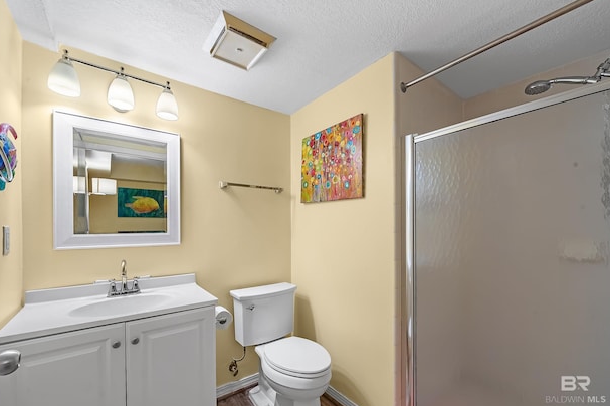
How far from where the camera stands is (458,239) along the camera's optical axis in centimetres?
117

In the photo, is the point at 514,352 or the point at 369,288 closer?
the point at 514,352

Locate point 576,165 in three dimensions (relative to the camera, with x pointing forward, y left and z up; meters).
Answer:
(0.84, -0.89, 0.12)

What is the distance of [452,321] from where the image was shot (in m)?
1.19

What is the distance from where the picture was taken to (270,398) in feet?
5.73

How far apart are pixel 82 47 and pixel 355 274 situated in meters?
2.07

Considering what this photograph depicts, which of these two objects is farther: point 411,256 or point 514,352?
point 411,256

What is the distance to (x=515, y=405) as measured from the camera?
97 cm

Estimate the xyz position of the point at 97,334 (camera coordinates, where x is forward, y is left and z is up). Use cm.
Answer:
(110, 88, -56)

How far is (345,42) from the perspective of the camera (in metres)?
1.41

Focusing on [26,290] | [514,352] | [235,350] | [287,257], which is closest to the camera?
[514,352]

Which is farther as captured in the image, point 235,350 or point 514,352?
point 235,350

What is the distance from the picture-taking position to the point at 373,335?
1555 mm

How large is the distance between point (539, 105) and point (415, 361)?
49.8 inches

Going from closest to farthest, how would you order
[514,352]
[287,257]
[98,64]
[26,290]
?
1. [514,352]
2. [26,290]
3. [98,64]
4. [287,257]

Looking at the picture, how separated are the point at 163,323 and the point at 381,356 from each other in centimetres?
120

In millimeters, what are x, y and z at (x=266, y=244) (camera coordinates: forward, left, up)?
(2129, 315, -346)

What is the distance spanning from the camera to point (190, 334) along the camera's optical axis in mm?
1311

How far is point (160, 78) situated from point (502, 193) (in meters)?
2.04

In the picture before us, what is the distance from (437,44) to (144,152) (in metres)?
1.84

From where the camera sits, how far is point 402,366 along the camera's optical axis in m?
1.43

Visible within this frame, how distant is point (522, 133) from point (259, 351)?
178cm

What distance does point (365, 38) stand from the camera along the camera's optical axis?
1374mm
